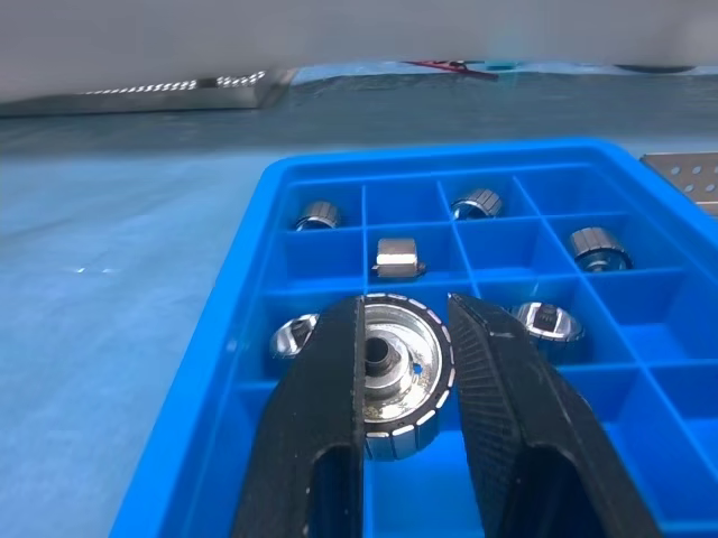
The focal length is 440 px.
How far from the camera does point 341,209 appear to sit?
11.55 inches

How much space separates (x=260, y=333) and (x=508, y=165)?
0.643 ft

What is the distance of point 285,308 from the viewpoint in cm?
21.3

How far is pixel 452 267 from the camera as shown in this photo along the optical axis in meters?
0.242

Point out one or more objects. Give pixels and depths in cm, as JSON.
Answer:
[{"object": "shiny metal roller", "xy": [396, 374], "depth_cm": 9.7}]

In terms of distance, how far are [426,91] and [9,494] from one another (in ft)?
2.002

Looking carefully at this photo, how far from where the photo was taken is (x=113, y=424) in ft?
0.659

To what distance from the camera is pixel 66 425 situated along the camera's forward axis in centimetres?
20.3

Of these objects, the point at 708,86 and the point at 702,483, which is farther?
the point at 708,86

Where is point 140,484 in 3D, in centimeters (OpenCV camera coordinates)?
(-5.7, 5.6, 11.3)

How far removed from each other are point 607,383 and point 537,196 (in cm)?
15.9

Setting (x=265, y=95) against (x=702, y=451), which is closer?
(x=702, y=451)

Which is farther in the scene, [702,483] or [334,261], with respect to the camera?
[334,261]

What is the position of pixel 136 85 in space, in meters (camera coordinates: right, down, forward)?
(-0.339, -0.285, 0.658)

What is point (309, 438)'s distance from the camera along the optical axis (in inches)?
2.34

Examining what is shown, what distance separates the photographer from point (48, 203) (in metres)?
0.411

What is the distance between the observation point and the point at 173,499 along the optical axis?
0.390 ft

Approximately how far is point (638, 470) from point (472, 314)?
0.119 meters
